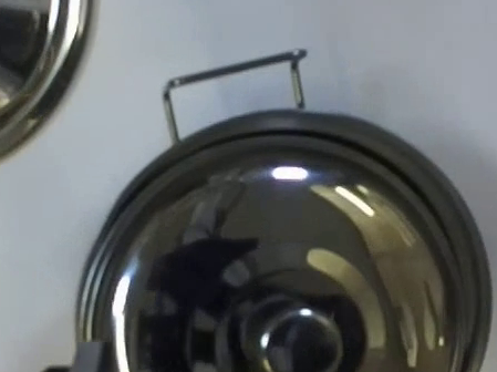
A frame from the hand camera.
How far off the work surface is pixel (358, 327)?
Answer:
about 1.9 in
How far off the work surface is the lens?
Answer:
about 8.8 in
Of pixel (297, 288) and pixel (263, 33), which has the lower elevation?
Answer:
pixel (263, 33)
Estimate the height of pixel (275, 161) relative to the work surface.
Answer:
about 1.6 in
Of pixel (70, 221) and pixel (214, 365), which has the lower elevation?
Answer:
pixel (70, 221)
